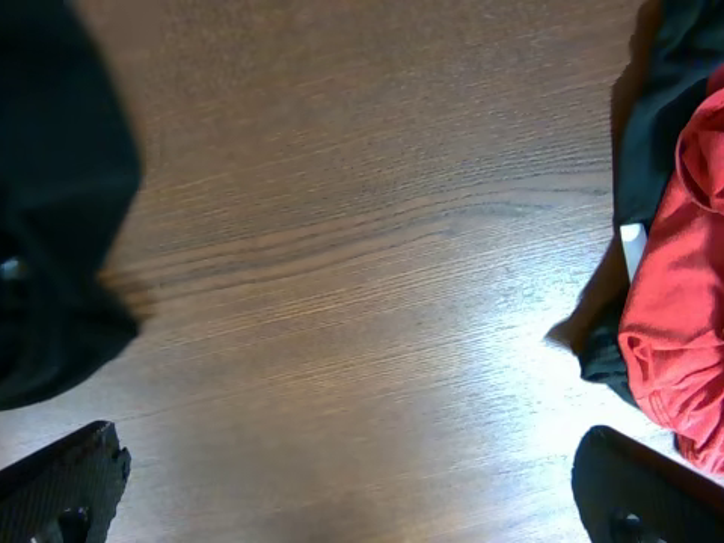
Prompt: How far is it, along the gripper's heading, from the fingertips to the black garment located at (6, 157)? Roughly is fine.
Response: 8 in

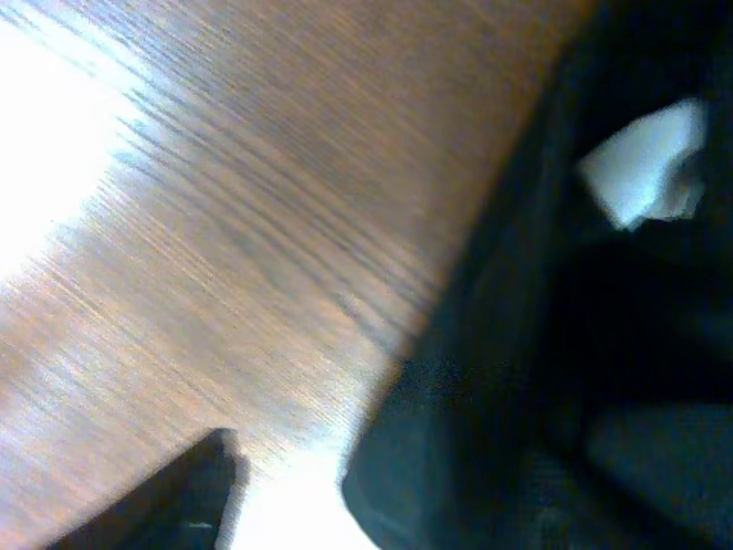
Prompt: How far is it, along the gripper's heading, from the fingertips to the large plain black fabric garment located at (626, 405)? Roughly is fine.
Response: 2 in

